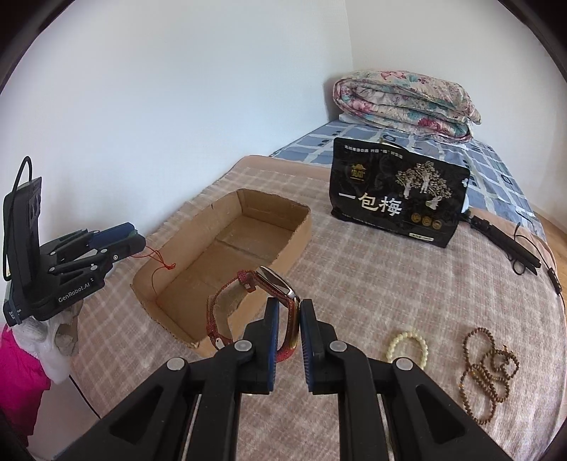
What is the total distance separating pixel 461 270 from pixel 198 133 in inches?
25.22

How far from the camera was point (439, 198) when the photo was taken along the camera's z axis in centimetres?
28.0

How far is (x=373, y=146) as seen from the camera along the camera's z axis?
11.73 inches

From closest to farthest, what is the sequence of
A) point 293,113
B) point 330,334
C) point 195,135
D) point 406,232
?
point 330,334
point 406,232
point 195,135
point 293,113

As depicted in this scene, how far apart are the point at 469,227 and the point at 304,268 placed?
1.210 ft

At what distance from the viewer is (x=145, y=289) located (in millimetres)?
281

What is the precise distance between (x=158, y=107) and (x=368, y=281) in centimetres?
53.7

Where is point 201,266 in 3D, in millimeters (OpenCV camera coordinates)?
(-142, 34, 346)

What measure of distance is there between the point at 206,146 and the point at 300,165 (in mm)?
261

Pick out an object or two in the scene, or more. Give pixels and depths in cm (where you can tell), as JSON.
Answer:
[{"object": "blanket", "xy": [390, 284], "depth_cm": 28.5}, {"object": "red watch", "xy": [255, 294]}]

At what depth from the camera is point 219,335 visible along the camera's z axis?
0.402 feet

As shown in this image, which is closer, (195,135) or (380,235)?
(380,235)

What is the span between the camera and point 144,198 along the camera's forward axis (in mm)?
410

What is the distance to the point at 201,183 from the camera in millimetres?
538

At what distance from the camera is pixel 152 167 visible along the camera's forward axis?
0.401m

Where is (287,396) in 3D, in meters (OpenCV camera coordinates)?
(0.002, 0.166, 0.200)

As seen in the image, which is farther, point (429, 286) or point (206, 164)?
point (206, 164)

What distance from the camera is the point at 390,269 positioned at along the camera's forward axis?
0.993 feet
